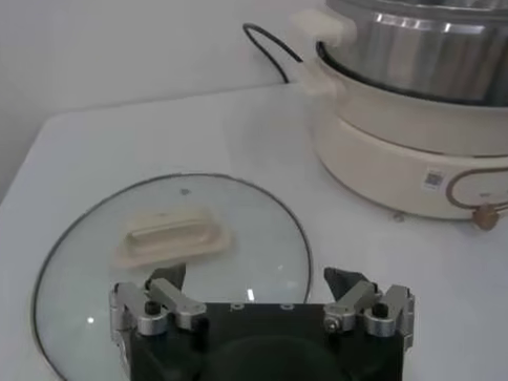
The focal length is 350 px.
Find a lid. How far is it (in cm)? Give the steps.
Pixel: (232, 230)
Edges: (32, 324), (290, 212)
Apparent span = √((290 - 32)² + (324 - 212)²) = 281 px
True span ≈ 28.0 cm
Distance = focal length × true span / apparent span = 350 × 28.0 / 281 = 34.9 cm
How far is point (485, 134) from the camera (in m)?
0.31
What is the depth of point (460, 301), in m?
0.32
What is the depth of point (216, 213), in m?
0.41
